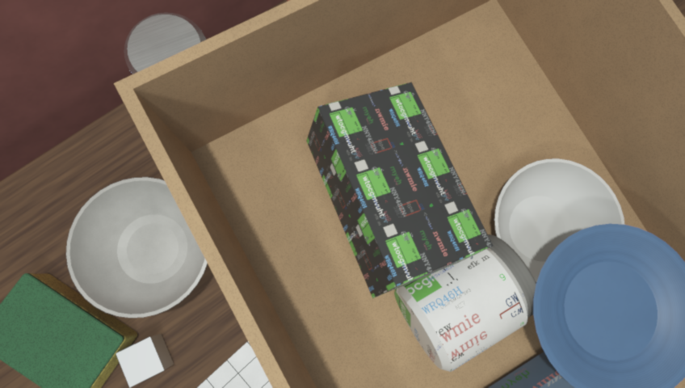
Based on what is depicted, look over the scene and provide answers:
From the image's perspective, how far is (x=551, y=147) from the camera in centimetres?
52.4

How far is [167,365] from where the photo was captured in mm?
444

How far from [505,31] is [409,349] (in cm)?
36.3

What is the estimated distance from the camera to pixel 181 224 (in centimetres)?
47.9

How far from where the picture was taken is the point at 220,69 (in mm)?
370

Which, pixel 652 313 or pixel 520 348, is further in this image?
pixel 520 348

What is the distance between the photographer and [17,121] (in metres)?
0.731

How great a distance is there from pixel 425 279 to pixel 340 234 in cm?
10.8

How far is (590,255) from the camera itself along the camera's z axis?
425 mm

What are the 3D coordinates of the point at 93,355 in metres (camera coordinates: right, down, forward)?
(-0.218, 0.141, 0.421)

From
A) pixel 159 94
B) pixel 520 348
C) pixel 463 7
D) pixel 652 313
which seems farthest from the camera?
pixel 463 7

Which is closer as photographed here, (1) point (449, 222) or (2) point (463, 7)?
(1) point (449, 222)

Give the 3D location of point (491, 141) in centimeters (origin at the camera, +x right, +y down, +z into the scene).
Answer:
(16.1, -5.7, 52.1)

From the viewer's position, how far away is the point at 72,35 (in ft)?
2.147

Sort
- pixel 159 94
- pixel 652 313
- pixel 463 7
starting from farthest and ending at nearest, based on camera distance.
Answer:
1. pixel 463 7
2. pixel 652 313
3. pixel 159 94

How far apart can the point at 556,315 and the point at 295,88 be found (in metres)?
0.321

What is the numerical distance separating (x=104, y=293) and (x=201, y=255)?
9.2 cm

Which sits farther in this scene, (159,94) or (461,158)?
(461,158)

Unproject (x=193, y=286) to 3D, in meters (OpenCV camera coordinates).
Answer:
(-0.134, 0.083, 0.434)

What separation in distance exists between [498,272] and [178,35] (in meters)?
0.330

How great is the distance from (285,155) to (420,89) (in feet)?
0.538

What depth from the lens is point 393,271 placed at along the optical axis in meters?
0.342

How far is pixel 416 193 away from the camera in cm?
36.7
